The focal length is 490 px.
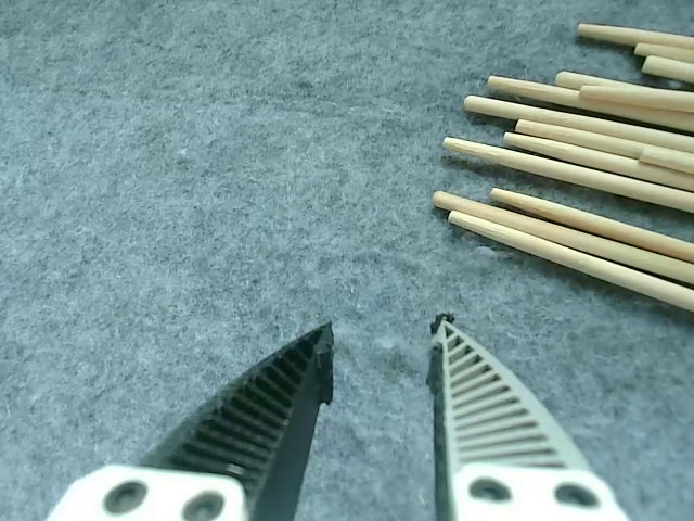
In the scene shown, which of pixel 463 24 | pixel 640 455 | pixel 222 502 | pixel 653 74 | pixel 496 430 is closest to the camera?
pixel 222 502

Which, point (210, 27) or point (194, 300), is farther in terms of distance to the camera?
point (210, 27)

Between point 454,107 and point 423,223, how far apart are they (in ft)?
0.158

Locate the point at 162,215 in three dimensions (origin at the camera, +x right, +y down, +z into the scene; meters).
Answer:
(-0.077, -0.018, 0.206)

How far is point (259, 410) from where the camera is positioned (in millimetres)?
97

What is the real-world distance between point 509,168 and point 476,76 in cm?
4.2

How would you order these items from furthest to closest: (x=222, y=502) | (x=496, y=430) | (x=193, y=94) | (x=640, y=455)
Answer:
1. (x=193, y=94)
2. (x=640, y=455)
3. (x=496, y=430)
4. (x=222, y=502)

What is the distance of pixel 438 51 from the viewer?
0.197 metres

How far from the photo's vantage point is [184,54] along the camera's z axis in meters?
0.235

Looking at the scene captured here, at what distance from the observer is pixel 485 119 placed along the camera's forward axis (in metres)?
0.181

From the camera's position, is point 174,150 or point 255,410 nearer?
point 255,410

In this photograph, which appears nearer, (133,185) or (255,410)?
(255,410)

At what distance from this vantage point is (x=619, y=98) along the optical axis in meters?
0.163

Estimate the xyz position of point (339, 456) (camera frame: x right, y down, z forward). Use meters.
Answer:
(-0.002, 0.062, 0.155)

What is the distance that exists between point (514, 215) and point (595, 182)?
0.027 meters

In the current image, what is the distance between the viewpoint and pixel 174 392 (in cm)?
17.7

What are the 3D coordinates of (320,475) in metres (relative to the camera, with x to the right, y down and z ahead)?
(-0.008, 0.068, 0.154)

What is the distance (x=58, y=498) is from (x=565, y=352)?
180mm

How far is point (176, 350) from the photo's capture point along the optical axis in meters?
0.183

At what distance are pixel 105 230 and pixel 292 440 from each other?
155mm

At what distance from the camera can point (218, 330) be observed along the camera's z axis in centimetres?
18.1

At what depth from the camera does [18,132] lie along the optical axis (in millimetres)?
247

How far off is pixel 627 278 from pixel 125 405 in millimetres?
175
